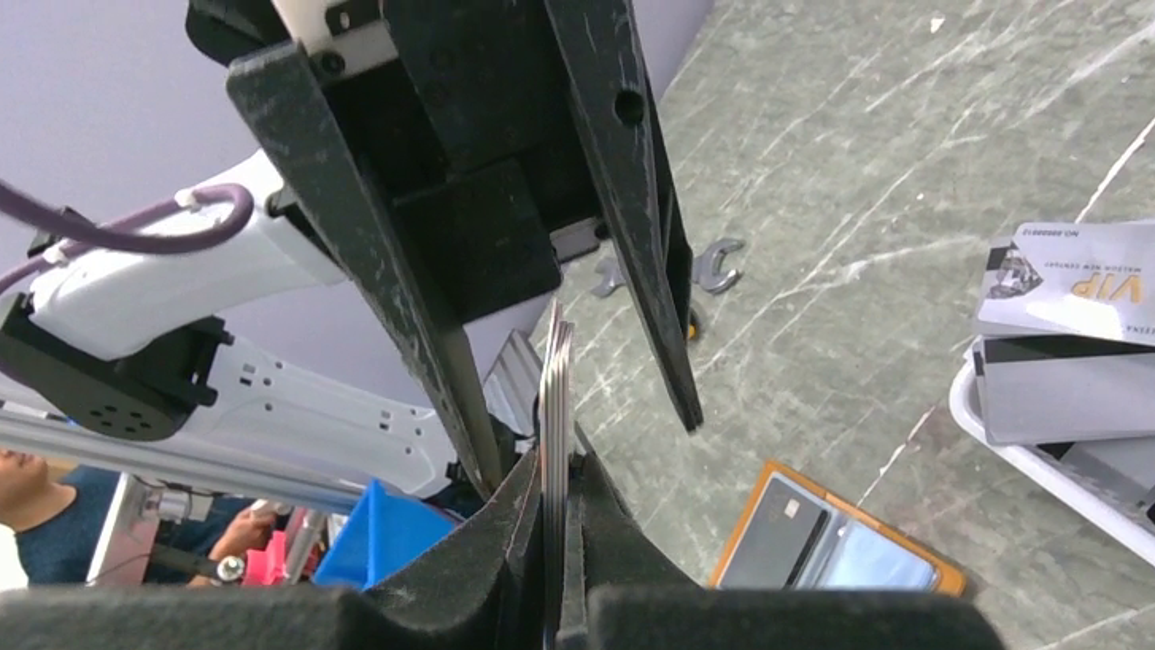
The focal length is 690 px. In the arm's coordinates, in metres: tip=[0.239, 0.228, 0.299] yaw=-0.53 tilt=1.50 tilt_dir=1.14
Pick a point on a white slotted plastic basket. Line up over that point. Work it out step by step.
White slotted plastic basket: pixel (1147, 541)
Going straight down, the gripper lands at: (1122, 643)
Offset right in the image ~ 0.035 m
Offset up in the image ~ 0.025 m
Image right, in the arm's axes = (cos(yaw), sin(yaw)) = (cos(-0.53), sin(-0.53)) = (0.863, -0.506)
Image up, in the arm's axes = (-sin(yaw), cos(yaw)) = (0.506, 0.863)
Move = offset right * image right + offset up * image up = 0.035 * (0.863, -0.506) + 0.025 * (0.506, 0.863) = (0.043, 0.004) m
Target = tip + move = (0.239, 0.228) + (0.043, 0.004) = (0.282, 0.232) m
Length of the move = sqrt(0.043**2 + 0.004**2) = 0.043 m
Lined up to begin with (within 0.02 m)? 0.043 >= 0.02, so no
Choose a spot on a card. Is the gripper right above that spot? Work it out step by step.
Card: pixel (1106, 282)
Going straight down, the gripper lands at: (1122, 643)
Offset right in the image ~ 0.063 m, ignoring height (the point only appears left of the landing spot because of the viewpoint)
Offset up in the image ~ 0.132 m
Image right, in the arm's axes = (cos(yaw), sin(yaw)) = (cos(-0.53), sin(-0.53)) = (0.863, -0.506)
Image up, in the arm's axes = (-sin(yaw), cos(yaw)) = (0.506, 0.863)
Move = offset right * image right + offset up * image up = 0.063 * (0.863, -0.506) + 0.132 * (0.506, 0.863) = (0.121, 0.082) m
Target = tip + move = (0.239, 0.228) + (0.121, 0.082) = (0.360, 0.310) m
Length of the move = sqrt(0.121**2 + 0.082**2) = 0.146 m
Lined up (within 0.02 m)? 0.146 >= 0.02, so no
